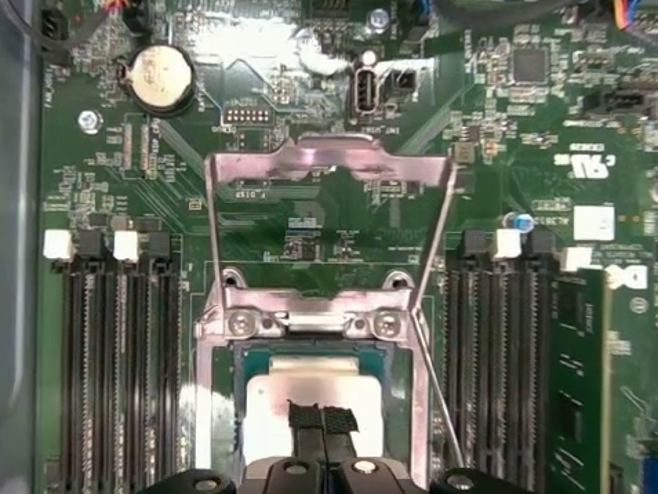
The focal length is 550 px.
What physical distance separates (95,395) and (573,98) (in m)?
0.187

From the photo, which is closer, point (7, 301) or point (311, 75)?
point (7, 301)

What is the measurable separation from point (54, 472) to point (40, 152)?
0.105 metres

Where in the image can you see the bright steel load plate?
(326,159)

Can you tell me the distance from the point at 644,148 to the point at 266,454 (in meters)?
0.162

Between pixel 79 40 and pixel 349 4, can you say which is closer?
pixel 79 40

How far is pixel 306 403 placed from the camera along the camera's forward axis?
17.4 centimetres

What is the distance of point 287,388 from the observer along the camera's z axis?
17.4cm

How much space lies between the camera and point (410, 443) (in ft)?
0.608

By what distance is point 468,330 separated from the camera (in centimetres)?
18.5

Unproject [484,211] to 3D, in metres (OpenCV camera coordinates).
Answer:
(0.052, -0.012, 0.187)

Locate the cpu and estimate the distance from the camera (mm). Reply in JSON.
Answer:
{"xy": [271, 413], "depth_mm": 173}

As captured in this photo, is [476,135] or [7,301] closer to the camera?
[7,301]

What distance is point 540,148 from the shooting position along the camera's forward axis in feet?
0.618

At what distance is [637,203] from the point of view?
0.630 ft

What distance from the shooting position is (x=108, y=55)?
173 millimetres

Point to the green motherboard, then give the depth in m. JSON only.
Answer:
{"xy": [265, 48], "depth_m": 0.179}

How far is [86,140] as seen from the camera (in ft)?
0.569

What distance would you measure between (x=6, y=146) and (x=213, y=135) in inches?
2.47

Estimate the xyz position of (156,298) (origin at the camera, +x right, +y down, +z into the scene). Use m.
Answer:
(-0.056, 0.017, 0.175)
